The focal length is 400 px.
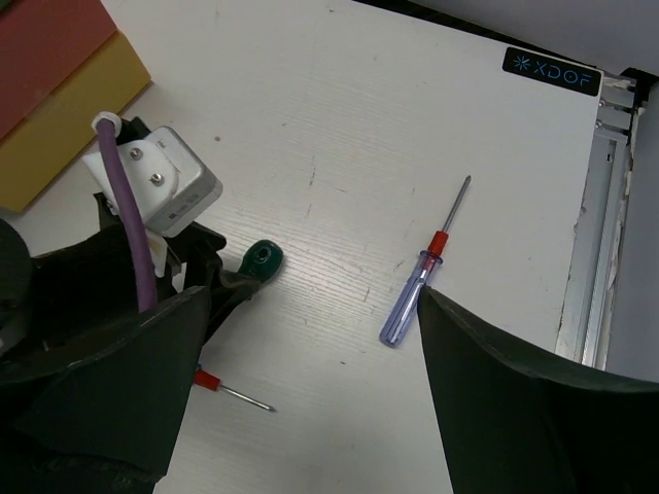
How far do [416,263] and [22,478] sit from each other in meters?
0.364

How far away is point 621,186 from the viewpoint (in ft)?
1.435

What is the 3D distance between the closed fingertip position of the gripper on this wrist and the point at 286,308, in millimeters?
248

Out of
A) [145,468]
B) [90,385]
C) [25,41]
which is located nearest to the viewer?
[90,385]

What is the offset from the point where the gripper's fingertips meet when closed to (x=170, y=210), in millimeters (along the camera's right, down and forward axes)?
(-72, -38, 48)

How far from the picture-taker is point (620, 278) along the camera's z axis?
0.417m

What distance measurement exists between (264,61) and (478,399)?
17.84 inches

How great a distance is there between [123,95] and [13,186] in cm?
13.8

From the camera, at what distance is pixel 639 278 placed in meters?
0.402

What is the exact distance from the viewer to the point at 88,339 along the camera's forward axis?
96 millimetres

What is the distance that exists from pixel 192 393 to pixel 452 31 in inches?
18.99

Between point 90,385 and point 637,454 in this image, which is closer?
point 637,454

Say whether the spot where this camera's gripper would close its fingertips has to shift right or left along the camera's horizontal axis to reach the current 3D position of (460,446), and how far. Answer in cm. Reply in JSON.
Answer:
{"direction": "right", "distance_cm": 4.1}

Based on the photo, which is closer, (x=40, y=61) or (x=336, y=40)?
(x=40, y=61)

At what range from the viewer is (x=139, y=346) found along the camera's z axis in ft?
0.319

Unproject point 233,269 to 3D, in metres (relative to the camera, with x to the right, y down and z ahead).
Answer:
(-0.096, 0.016, 0.400)

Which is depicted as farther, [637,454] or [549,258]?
[549,258]

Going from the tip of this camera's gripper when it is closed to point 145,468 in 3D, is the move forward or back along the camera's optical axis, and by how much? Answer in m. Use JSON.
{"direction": "back", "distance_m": 0.049}

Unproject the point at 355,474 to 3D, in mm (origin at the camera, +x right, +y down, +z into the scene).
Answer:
(23, 199, 358)

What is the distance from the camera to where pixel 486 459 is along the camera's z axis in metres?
0.088

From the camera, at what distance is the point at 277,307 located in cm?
39.2

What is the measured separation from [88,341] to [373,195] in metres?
0.350

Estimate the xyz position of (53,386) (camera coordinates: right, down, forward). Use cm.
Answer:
(-4.6, 2.2, 6.7)

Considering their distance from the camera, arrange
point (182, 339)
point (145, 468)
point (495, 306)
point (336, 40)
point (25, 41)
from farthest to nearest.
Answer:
point (336, 40)
point (495, 306)
point (25, 41)
point (182, 339)
point (145, 468)

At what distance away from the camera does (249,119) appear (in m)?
0.437

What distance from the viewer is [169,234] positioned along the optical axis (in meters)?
0.211

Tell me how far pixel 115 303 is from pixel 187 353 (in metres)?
0.125
